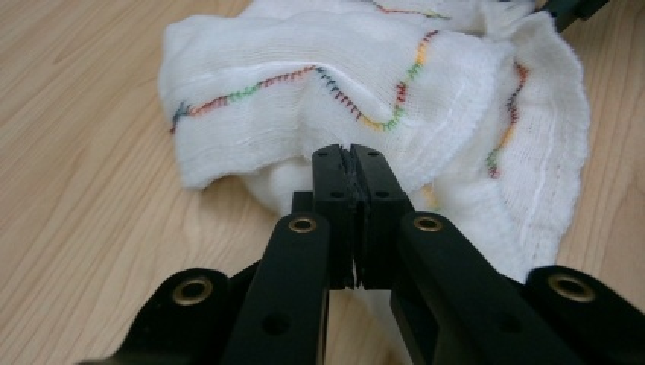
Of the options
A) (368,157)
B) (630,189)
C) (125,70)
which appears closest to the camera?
(368,157)

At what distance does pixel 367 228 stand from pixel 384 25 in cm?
9.1

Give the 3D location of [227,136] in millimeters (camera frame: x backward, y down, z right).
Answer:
(-119, -17, -34)

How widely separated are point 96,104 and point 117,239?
83 millimetres

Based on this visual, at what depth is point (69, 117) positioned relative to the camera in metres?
0.173

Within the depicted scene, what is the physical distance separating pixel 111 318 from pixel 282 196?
8.2cm

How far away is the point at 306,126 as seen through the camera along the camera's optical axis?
115 millimetres

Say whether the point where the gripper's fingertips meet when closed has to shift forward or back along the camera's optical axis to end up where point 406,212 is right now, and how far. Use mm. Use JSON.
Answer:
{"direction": "back", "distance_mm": 27}

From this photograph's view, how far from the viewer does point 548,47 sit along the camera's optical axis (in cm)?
12.5

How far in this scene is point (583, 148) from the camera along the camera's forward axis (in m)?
0.117

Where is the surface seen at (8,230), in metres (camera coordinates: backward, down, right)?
(-0.145, 0.021, -0.139)

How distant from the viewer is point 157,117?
0.551 ft

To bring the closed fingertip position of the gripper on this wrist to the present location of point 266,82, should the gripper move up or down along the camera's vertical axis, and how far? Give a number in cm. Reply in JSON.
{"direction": "up", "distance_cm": 3.3}

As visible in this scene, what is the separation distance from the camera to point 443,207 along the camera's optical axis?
0.362 feet

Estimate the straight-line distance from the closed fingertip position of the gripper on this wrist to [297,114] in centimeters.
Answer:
2.6

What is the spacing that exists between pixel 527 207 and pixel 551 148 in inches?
1.03

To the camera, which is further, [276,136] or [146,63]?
[146,63]

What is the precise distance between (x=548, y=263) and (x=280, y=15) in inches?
6.71

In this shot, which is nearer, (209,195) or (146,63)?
(209,195)

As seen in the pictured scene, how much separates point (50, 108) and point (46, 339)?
12.1 centimetres

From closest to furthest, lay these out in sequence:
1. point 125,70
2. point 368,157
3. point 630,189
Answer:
point 368,157, point 630,189, point 125,70

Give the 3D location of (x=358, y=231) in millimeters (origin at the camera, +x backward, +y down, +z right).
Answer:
(-90, 13, 10)

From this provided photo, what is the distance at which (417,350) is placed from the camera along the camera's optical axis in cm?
6.8

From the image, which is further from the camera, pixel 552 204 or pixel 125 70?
pixel 125 70

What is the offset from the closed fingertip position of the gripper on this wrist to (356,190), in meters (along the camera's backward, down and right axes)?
(0.016, 0.007, 0.005)

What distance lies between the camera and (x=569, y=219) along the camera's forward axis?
0.125 m

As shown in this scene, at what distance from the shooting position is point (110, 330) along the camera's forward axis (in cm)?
12.3
